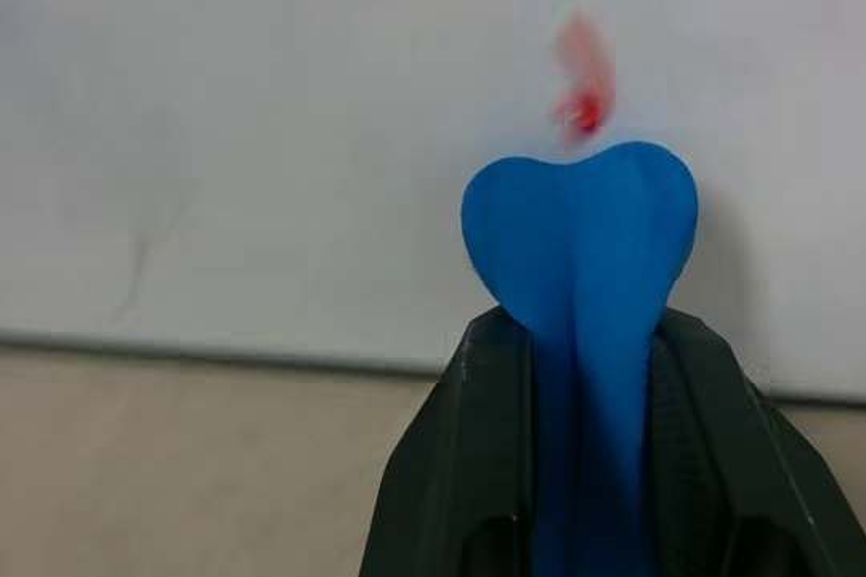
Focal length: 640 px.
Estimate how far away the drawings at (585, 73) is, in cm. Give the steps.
Actual span ~ 2.0 cm
Edge pixels: (585, 16), (585, 140)
Apparent span = 140 - 16 = 124 px
Distance from the camera = focal length * actual span / apparent span = 640 * 2.0 / 124 = 10.3 cm
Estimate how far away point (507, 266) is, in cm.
8.7
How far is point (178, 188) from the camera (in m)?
0.118
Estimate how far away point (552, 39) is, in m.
0.098
